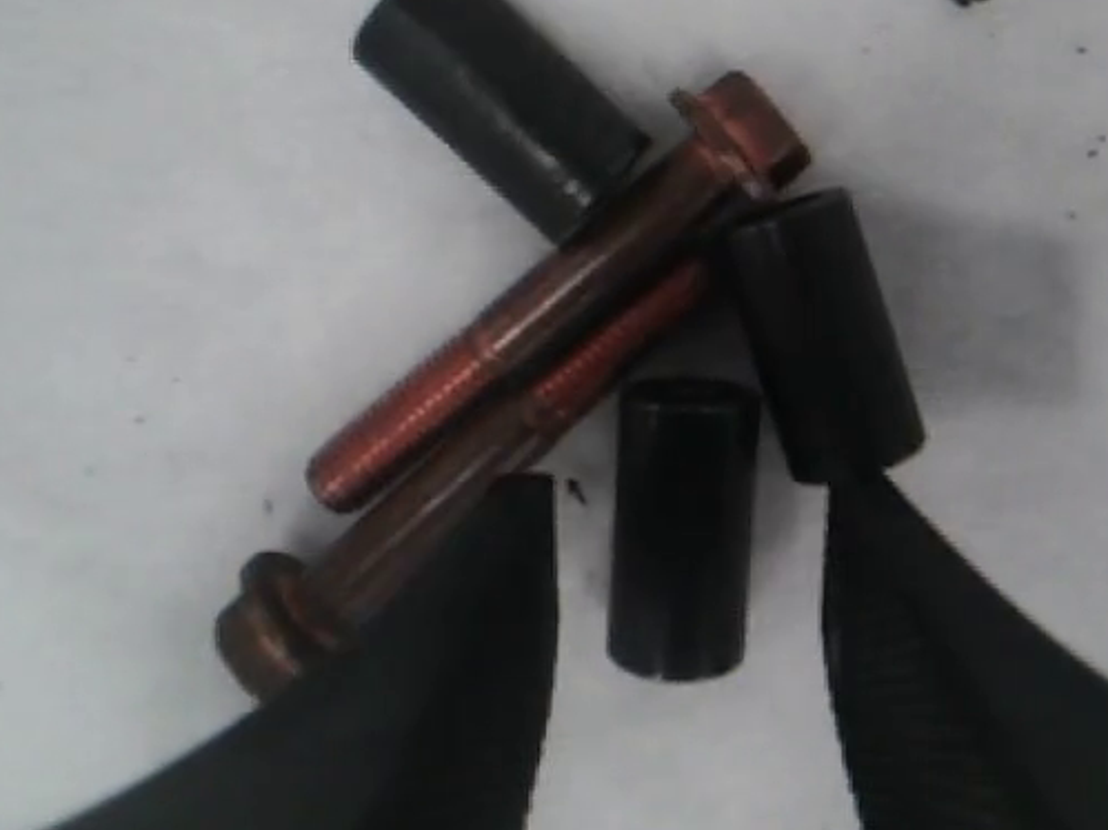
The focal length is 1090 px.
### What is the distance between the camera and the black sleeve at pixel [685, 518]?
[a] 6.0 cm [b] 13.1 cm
[b] 13.1 cm

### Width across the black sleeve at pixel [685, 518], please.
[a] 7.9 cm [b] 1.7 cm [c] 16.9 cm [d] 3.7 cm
[b] 1.7 cm

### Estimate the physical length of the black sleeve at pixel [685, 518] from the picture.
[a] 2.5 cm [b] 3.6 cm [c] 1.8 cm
[b] 3.6 cm

